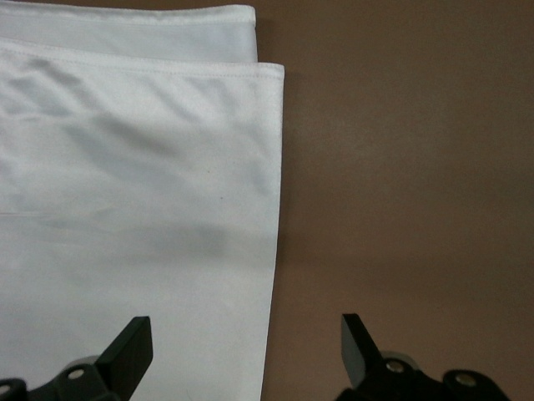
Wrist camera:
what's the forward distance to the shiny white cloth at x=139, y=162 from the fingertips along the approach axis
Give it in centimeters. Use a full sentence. The forward distance from the fingertips along the approach axis to the shiny white cloth at x=139, y=162 is 11.6 centimetres.
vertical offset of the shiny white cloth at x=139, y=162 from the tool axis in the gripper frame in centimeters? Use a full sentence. In the gripper frame, the shiny white cloth at x=139, y=162's up/down displacement from the approach line is 8.0 centimetres up.
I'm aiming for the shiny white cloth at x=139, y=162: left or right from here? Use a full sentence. For alignment with the shiny white cloth at x=139, y=162, the direction of travel is left.
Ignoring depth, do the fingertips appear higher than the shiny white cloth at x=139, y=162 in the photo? No.
